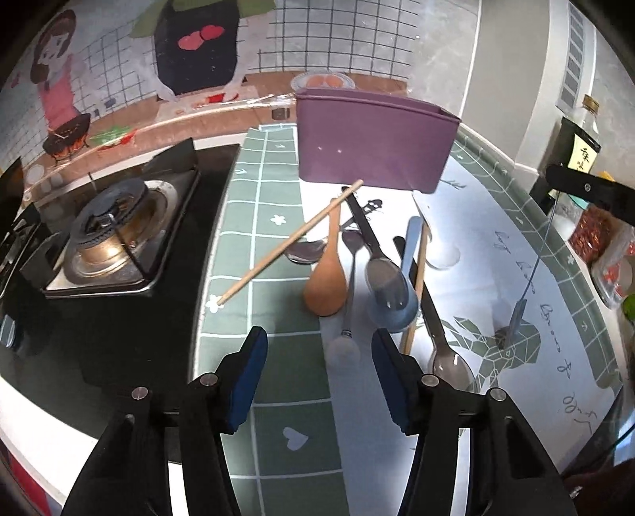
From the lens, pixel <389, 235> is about twenty-three centimetres away.
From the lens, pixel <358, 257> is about twenty-one centimetres away.
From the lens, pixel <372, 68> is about thirty-three centimetres away.
